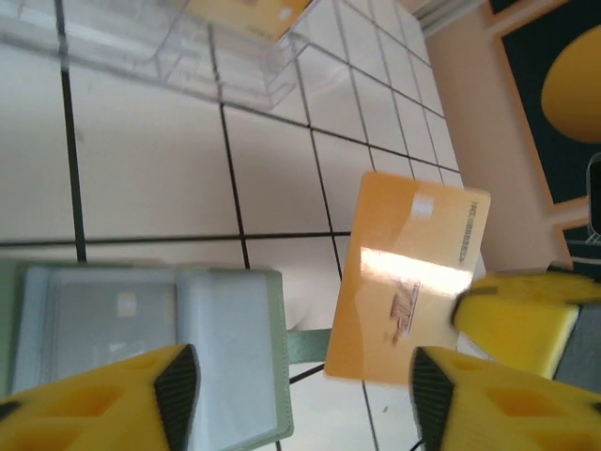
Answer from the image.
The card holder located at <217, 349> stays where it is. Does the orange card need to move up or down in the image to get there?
Down.
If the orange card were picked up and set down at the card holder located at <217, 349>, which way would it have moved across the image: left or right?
Left.
